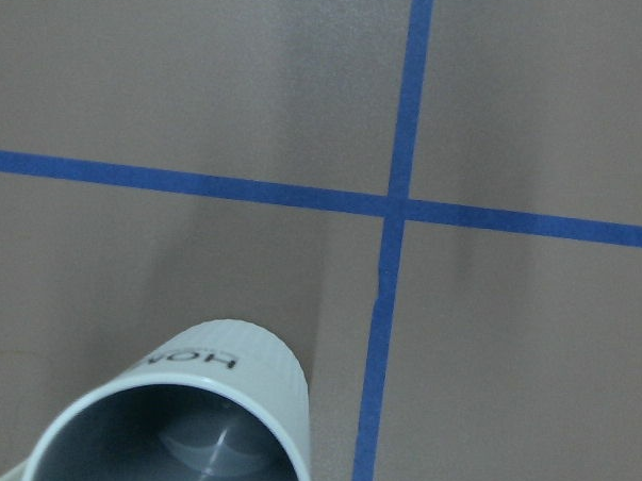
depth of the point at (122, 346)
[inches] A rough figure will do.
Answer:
9 in
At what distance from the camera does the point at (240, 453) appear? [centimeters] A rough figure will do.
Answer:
23 cm
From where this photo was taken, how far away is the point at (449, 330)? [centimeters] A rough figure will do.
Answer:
24 cm
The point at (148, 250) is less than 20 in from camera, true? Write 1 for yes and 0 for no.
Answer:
1
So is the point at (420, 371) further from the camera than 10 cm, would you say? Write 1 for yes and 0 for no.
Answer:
1
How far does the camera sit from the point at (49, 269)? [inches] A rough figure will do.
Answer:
9 in
